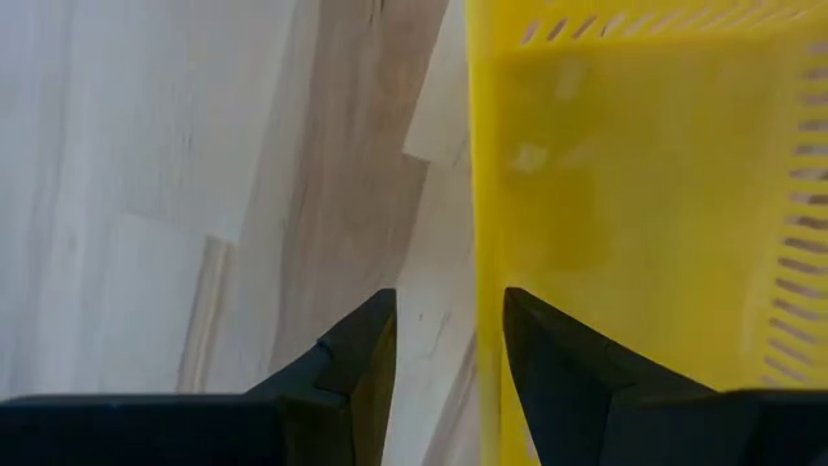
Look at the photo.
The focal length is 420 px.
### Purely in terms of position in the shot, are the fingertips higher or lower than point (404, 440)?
higher

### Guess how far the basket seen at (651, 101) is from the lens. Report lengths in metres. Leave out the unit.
0.130

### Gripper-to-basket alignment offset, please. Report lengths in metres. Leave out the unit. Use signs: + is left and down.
[-0.063, -0.051]

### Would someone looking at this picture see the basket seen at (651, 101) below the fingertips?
no

